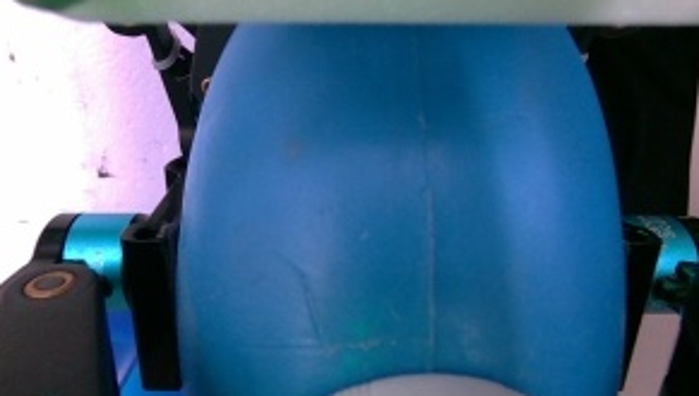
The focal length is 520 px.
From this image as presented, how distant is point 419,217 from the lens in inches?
2.46

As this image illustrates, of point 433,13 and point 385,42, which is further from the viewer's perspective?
point 385,42

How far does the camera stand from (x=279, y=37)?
0.229 feet

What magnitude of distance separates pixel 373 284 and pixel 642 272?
2.10 inches

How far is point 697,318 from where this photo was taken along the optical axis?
0.073 metres

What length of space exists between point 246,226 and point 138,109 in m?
0.237

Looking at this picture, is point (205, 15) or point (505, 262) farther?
point (505, 262)

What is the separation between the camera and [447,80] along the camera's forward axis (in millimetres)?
65

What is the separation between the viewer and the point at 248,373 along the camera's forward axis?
62 mm

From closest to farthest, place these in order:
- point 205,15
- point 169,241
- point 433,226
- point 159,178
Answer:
1. point 205,15
2. point 433,226
3. point 169,241
4. point 159,178

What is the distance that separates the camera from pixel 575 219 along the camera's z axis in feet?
0.219

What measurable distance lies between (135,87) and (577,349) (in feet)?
0.847

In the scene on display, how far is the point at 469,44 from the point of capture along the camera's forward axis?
0.219 feet

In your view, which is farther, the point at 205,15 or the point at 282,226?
the point at 282,226

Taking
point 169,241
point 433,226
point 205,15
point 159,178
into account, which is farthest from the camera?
point 159,178

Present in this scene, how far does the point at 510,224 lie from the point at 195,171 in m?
0.041

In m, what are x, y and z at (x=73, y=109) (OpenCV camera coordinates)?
(-0.148, -0.048, 0.268)

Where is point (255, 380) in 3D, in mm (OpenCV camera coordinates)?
(-11, 22, 62)

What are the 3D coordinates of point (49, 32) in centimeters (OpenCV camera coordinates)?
(-15.4, -8.5, 25.4)

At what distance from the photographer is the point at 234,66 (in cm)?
7.2

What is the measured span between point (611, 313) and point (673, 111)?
34.8 cm

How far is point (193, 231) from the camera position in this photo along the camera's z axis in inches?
2.67
